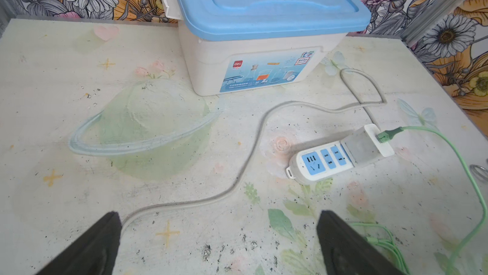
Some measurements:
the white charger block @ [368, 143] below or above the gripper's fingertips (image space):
Above
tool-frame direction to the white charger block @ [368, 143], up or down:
Down
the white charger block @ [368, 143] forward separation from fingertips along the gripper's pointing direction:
22.0 centimetres
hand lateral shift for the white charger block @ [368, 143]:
Right: 24.8 centimetres
